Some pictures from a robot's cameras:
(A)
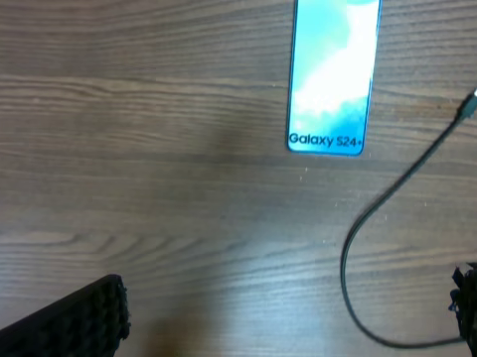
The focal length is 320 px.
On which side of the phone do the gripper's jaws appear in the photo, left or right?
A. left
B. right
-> A
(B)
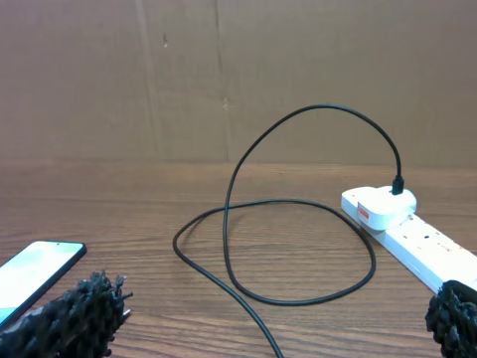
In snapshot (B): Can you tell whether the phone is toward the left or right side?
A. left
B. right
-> A
